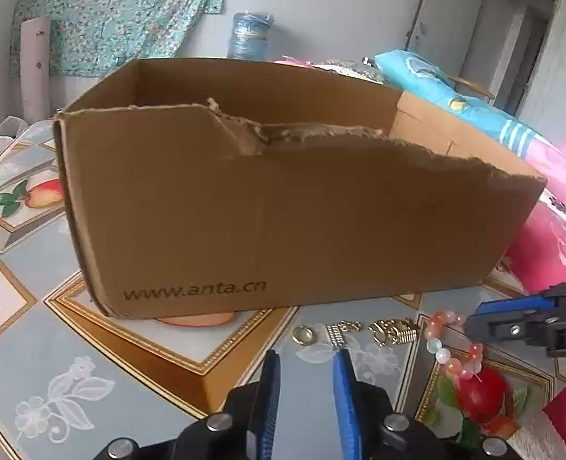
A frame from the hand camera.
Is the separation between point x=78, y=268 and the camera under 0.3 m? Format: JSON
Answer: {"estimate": true}
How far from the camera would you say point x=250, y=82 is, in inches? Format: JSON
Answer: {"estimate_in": 12}
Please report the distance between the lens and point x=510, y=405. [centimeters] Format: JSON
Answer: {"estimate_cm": 15}
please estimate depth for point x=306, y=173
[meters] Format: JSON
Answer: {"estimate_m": 0.13}
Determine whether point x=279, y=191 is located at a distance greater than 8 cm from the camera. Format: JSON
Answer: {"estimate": true}
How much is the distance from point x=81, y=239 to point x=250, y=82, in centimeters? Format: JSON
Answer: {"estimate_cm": 24}
